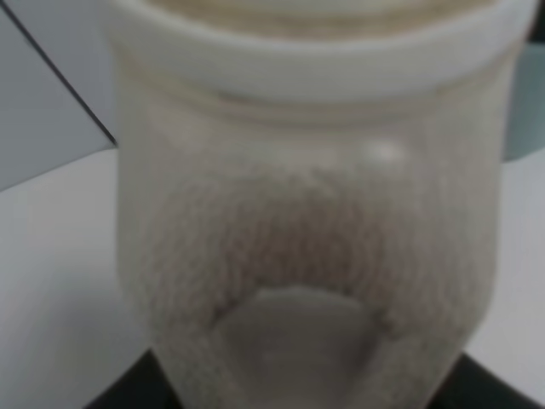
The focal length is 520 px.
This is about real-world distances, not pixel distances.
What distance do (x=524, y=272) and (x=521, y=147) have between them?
0.208 ft

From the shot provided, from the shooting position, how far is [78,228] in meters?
0.297

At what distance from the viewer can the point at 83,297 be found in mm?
275

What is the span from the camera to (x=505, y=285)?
9.09 inches

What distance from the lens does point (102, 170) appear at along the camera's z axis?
0.314 meters

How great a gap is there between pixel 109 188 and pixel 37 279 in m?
0.063

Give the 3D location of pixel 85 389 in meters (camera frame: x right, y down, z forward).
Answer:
(-0.089, 0.090, 0.250)

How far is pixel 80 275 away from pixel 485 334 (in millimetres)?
204

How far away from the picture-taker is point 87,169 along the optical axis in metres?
0.317

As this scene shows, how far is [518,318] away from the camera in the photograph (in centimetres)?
22.3

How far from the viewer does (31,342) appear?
10.65 inches

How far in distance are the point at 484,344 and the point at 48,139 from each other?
0.905ft

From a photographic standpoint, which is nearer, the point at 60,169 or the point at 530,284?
the point at 530,284

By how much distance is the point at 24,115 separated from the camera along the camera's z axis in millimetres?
335

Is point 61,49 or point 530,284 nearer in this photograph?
point 530,284

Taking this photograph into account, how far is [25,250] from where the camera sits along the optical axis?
299 millimetres

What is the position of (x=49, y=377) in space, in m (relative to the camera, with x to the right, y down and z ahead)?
(-0.109, 0.087, 0.258)

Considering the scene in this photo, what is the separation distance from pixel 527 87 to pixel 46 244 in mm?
271

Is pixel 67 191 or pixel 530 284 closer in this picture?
pixel 530 284

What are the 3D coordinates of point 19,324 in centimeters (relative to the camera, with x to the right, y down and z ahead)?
(-13.4, 6.5, 27.7)
